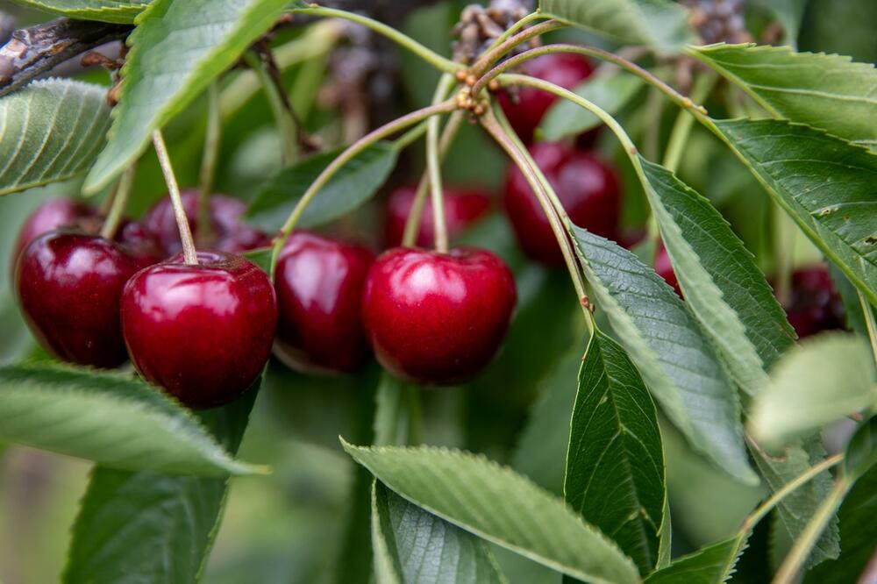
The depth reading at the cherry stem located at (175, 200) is 21.8 cm.
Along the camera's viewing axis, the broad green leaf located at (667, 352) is 19.9 cm out.
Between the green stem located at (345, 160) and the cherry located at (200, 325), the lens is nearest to the cherry.
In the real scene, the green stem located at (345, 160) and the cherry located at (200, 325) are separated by 4.8 cm, point to point.
